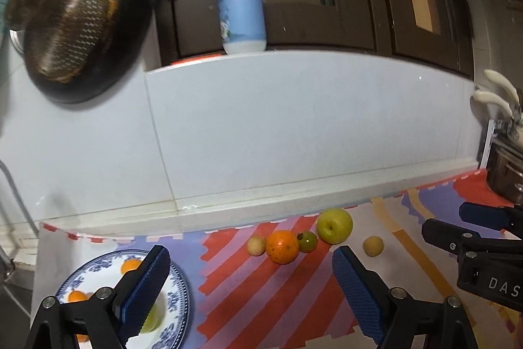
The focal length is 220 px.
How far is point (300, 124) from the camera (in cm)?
28.1
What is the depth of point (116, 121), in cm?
24.9
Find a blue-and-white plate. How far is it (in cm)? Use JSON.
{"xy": [178, 302], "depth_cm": 21.2}
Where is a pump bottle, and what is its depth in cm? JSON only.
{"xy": [240, 3], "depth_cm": 20.4}
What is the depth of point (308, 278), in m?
0.238
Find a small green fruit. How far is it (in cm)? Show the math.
Location: (307, 240)
Opposite edges: (305, 230), (310, 252)
Apparent span = √((310 - 305)² + (252 - 230)²) = 23 px
Real span ≈ 2.9 cm
Depth = focal length × real span / apparent span = 220 × 2.9 / 23 = 27.7 cm
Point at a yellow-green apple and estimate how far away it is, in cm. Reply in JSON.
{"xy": [334, 225], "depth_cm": 26.2}
